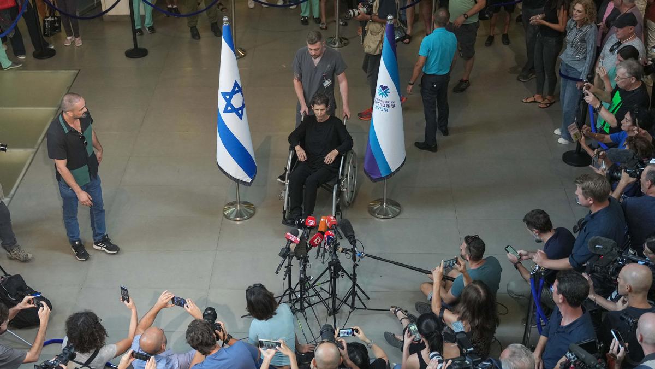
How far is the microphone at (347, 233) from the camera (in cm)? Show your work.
Opposite edges: (340, 218), (355, 245)
True span across the line of sight ≈ 21.4 cm
Span in pixels = √((355 - 340)² + (245 - 218)²) = 31 px
Focal length ≈ 710 px
Distance from the camera = focal length × true span / span in pixels = 710 × 21.4 / 31 = 490.1 cm
